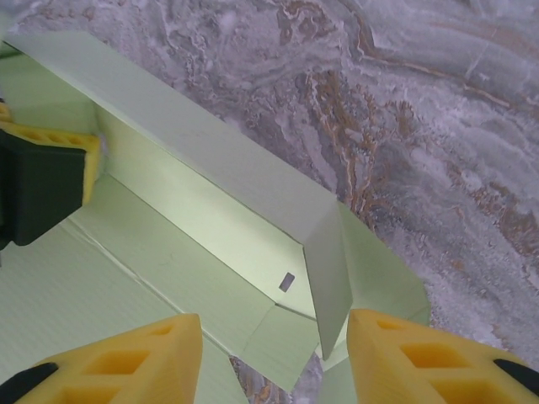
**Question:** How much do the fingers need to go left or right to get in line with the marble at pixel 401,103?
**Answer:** The off-center distance of the marble at pixel 401,103 from the gripper centerline is 0.106 metres to the right.

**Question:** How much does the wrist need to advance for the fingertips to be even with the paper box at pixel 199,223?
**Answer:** The approach depth from the fingertips to the paper box at pixel 199,223 is about 0.107 metres.

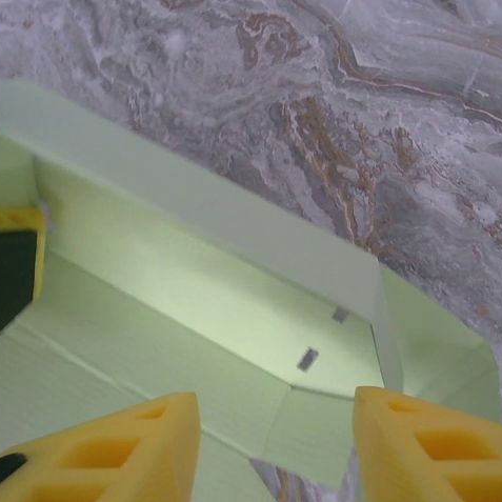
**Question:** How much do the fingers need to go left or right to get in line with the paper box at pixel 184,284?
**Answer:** The off-center distance of the paper box at pixel 184,284 from the gripper centerline is 0.041 metres to the left.

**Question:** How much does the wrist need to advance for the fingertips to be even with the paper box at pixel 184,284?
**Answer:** The approach depth from the fingertips to the paper box at pixel 184,284 is about 0.096 metres.

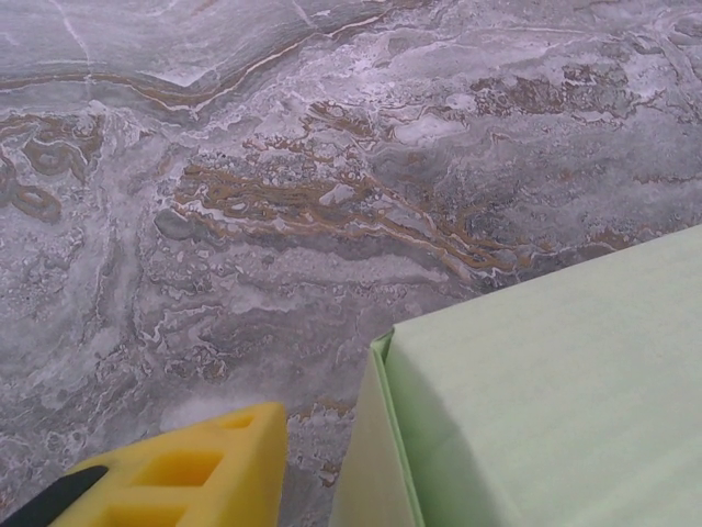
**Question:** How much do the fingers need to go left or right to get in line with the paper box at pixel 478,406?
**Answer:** The off-center distance of the paper box at pixel 478,406 from the gripper centerline is 0.017 metres to the right.

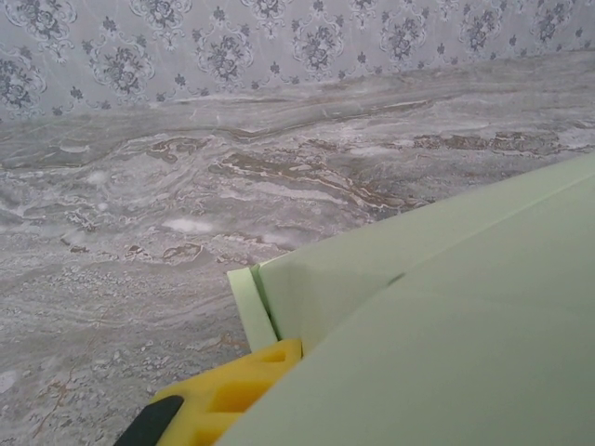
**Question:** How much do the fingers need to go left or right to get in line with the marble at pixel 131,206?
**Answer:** The off-center distance of the marble at pixel 131,206 from the gripper centerline is 0.120 metres to the left.

